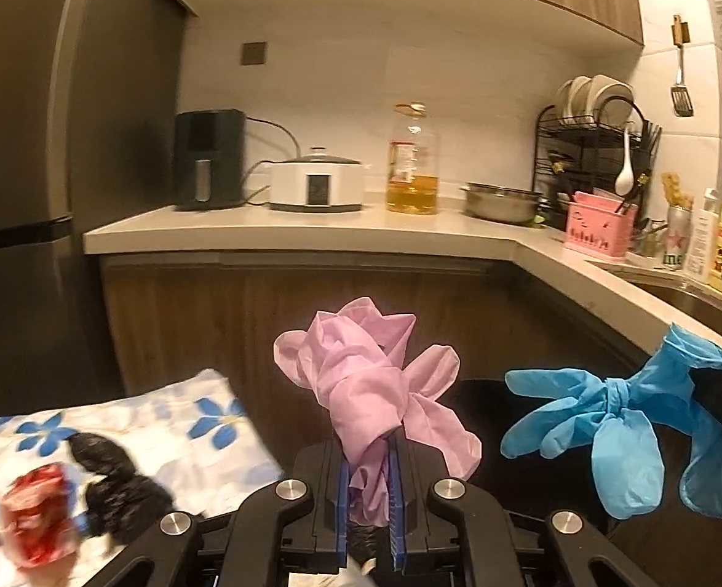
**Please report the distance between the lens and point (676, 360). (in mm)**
111 millimeters

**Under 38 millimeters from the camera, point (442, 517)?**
no

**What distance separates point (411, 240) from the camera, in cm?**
77.2 centimeters

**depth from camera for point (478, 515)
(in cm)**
6.4 centimeters

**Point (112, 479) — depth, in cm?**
22.2 centimeters

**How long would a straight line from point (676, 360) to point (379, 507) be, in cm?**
12.7 centimeters

